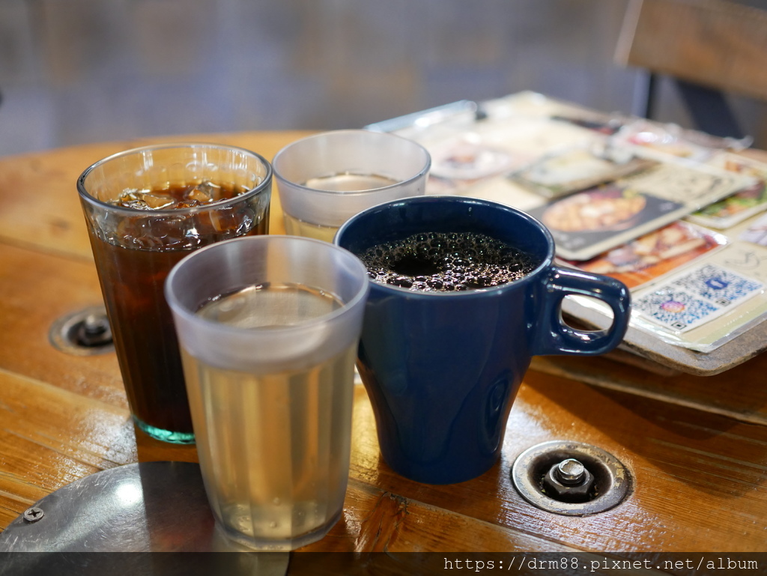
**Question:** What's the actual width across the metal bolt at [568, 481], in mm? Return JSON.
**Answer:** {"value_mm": 21}

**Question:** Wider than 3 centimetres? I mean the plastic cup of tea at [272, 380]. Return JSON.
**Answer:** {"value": true}

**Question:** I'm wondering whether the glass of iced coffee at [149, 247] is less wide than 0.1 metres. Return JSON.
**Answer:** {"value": true}

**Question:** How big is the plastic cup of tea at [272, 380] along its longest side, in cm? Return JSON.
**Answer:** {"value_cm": 11.6}

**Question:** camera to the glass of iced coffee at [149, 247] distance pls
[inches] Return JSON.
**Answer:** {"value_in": 18.2}

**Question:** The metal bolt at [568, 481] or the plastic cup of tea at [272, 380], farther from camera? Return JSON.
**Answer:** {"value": "metal bolt"}

